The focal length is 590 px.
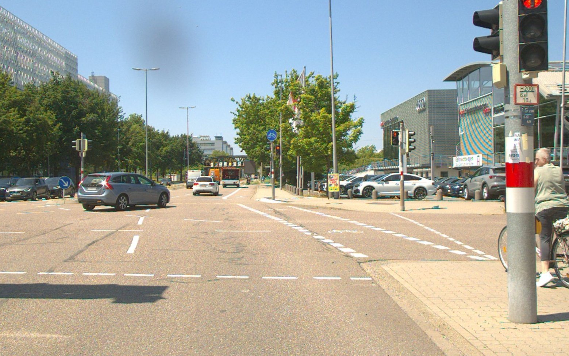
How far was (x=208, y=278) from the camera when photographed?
27.5 ft

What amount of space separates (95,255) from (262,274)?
341cm

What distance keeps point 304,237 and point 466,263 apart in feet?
14.6

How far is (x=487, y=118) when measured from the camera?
56.2 m

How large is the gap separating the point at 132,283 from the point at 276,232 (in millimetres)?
6722

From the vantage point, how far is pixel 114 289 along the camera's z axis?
293 inches

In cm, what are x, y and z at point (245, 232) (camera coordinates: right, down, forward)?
(-96, 127, 1439)

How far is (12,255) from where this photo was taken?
10.3 metres

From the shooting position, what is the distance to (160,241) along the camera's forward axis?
12.5m

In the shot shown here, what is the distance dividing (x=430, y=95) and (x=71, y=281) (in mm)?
72285

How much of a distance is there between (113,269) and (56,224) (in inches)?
344

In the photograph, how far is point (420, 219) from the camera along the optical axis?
1796 centimetres

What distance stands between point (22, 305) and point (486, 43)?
5.74 m

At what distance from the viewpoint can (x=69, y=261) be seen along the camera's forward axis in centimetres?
969

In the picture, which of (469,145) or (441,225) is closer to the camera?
(441,225)

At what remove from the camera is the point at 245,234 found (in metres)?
13.9

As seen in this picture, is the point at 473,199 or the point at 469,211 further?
the point at 473,199

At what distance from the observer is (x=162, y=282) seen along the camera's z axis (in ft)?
26.0

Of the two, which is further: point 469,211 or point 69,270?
point 469,211

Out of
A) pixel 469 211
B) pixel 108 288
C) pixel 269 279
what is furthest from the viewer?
pixel 469 211

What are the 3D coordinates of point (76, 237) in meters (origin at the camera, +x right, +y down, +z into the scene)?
(-4.66, 1.28, 13.11)

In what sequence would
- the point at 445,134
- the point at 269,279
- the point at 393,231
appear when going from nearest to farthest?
the point at 269,279 < the point at 393,231 < the point at 445,134

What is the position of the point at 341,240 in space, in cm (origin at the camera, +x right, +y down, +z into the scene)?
(125, 130, 1289)
